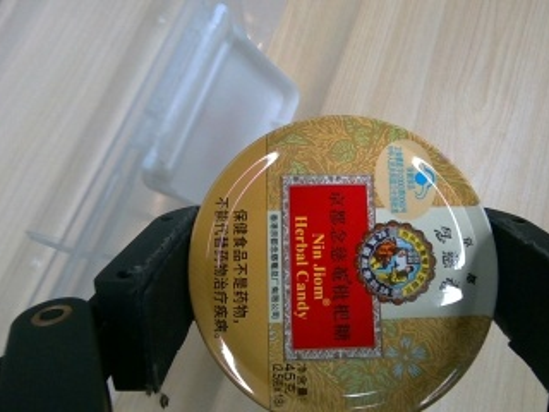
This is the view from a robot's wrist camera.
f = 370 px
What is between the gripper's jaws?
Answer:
A round herbal candy tin
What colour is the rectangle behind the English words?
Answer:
Red
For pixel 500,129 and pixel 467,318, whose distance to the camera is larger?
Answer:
pixel 500,129
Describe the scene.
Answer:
A black gripper holds a round, shiny gold tin labelled Nin Jiom Herbal Candy above a pale wood-grain surface. Behind it, at the upper left, is a clear and whitish plastic container or tray.
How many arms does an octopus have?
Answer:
Eight
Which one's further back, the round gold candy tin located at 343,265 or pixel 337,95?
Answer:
pixel 337,95
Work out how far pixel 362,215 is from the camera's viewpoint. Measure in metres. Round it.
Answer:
~0.08 m
